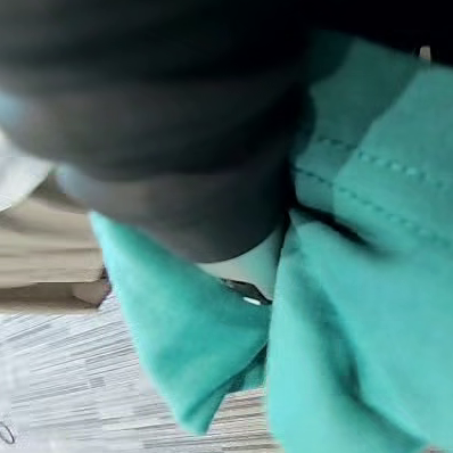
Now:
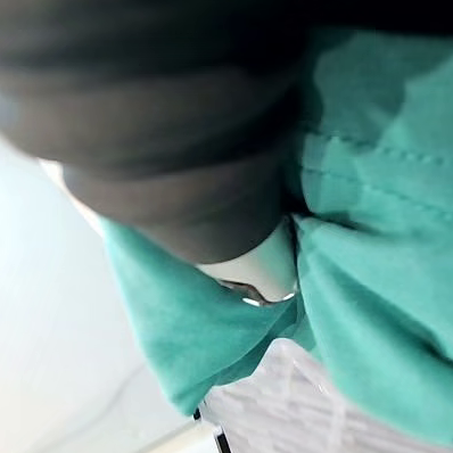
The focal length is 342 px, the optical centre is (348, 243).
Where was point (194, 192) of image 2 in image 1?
on the gripper
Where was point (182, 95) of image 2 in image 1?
on the gripper
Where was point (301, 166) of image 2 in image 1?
on the gripper
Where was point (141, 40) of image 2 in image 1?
on the gripper
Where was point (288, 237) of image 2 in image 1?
on the gripper
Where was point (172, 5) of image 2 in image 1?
on the gripper
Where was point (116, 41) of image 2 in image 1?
on the gripper
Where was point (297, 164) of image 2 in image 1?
on the gripper
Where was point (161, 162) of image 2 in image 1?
on the gripper
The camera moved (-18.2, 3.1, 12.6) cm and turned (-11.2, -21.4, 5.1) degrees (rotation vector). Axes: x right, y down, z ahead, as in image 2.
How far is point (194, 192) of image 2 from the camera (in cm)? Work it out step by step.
Match in image 1: it moves with the camera, so can't triangulate
Depth by eye ≈ 9.4 cm
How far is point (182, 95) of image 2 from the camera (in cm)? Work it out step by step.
Match in image 1: it moves with the camera, so can't triangulate
Depth by eye ≈ 6.6 cm
